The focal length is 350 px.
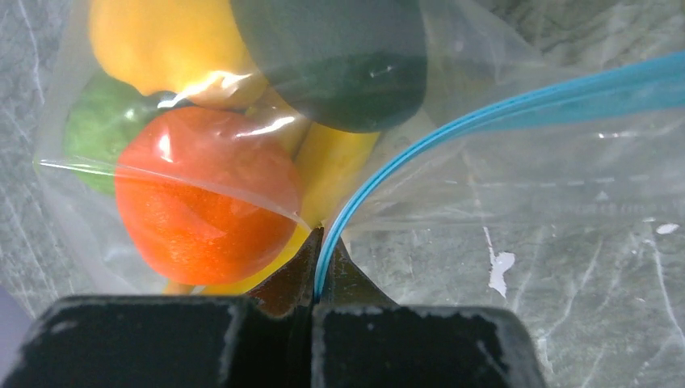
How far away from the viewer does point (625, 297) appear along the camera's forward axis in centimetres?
19.8

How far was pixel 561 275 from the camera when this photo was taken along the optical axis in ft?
0.666

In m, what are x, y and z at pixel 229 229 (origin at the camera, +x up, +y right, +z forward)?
(-0.012, -0.041, 0.126)

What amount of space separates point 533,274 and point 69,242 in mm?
382

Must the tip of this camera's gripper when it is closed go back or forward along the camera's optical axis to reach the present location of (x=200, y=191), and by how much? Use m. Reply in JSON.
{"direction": "back", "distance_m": 0.026}

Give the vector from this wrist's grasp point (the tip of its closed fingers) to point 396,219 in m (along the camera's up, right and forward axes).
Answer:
(0.003, 0.040, 0.067)

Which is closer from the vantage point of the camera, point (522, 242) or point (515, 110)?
point (515, 110)

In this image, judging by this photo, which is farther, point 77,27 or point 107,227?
point 107,227

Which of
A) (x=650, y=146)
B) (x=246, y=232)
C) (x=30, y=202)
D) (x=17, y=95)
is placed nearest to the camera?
(x=246, y=232)

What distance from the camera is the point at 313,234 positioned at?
0.434 ft

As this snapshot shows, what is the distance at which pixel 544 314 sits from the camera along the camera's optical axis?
21.7 cm

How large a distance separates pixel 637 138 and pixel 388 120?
0.118m

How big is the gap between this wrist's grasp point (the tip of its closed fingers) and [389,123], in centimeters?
7.3

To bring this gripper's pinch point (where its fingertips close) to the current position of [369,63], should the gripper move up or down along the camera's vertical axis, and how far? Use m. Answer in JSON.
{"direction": "up", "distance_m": 0.083}

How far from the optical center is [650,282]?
19.1 cm

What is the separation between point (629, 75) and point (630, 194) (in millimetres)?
59

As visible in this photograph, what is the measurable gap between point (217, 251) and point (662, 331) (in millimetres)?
250

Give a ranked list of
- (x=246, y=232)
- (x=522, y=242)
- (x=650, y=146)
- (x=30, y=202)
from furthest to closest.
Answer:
(x=30, y=202), (x=522, y=242), (x=650, y=146), (x=246, y=232)

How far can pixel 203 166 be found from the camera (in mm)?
126

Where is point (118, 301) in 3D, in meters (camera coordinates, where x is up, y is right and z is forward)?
(-0.010, -0.022, 0.034)

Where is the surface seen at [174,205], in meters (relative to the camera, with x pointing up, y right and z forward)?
(-0.003, -0.059, 0.123)

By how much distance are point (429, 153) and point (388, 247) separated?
0.069m

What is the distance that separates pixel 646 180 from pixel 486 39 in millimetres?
106

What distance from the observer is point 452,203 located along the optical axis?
20.2cm

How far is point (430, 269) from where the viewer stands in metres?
0.226

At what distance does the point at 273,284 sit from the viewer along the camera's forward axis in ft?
0.286

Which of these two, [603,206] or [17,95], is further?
[17,95]
